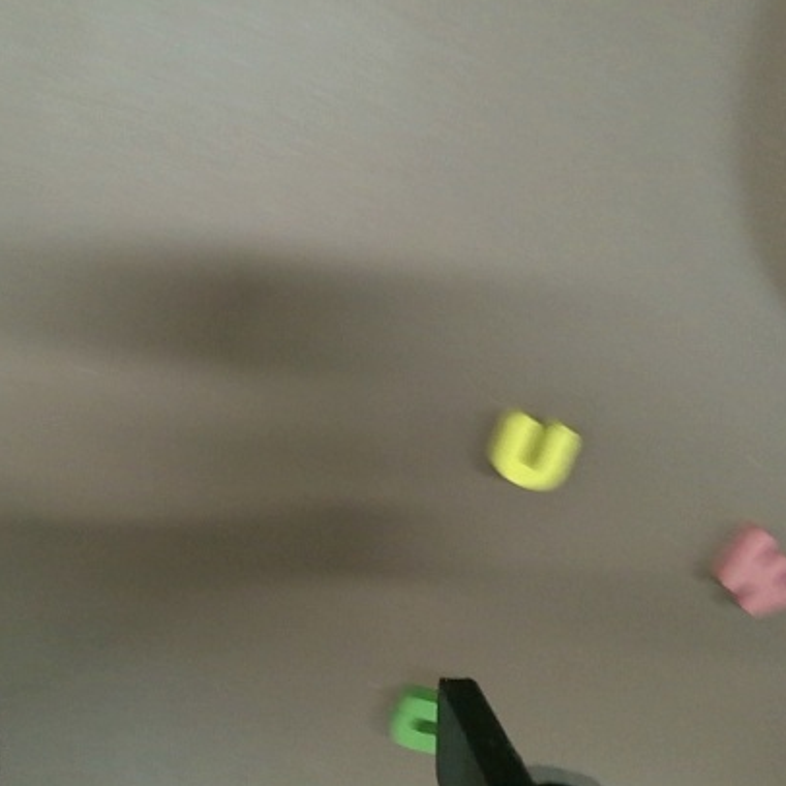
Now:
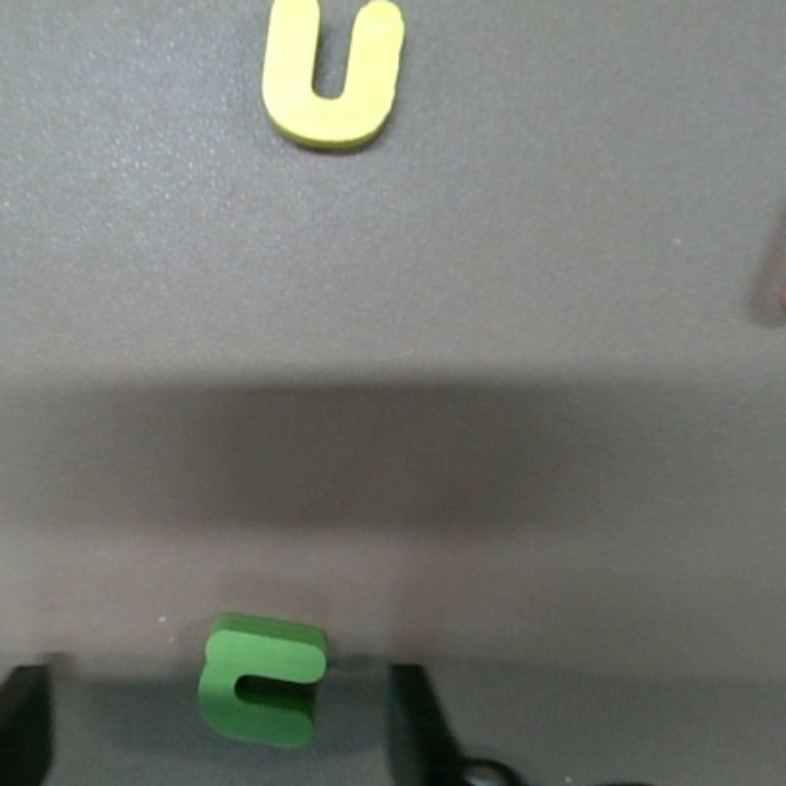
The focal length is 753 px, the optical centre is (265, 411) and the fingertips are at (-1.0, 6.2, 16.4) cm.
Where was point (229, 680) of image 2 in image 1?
[408, 720]
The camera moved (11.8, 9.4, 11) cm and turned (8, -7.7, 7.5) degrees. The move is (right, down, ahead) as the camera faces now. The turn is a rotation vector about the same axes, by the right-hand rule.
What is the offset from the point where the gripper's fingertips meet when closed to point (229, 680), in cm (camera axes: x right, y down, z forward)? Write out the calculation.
Same point in image 1: (408, 720)
Lens distortion: small
Without the rotation = (408, 720) rotated by (-8, 7.7, -7.5) degrees = (582, 836)
Parallax in x = 582 − 229 = 353 px
Pixels from centre = 582 − 265 = 317 px
Depth = (focal length × move right − pixels from centre × move ahead) / parallax = (753 × 11.8 − 317 × 11) / 353 = (8885.4 − 3487) / 353 = 5398.4 / 353 = 15.3 cm
Right of the camera = (x − centre x) × depth / focal length = (229 − 265) × 15.3 / 753 = -0.7 cm
Down from the camera = (y − centre y) × depth / focal length = (680 − 411) × 15.3 / 753 = 5.5 cm
From the fingertips = (right, down, depth) − fingertips = (-0.7, 5.5, 15.3) − (-1.0, 6.2, 16.4) = (0.3, -0.7, -1.1) cm
If I closed now, would that point be between the fingertips? yes
